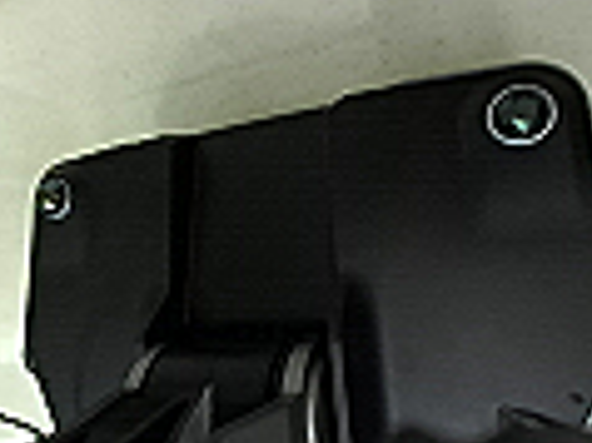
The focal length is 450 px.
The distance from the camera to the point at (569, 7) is 63 cm.
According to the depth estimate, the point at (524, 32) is 65 cm from the camera.
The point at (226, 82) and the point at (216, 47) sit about 7 cm from each other.
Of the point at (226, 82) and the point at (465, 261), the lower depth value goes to the point at (465, 261).
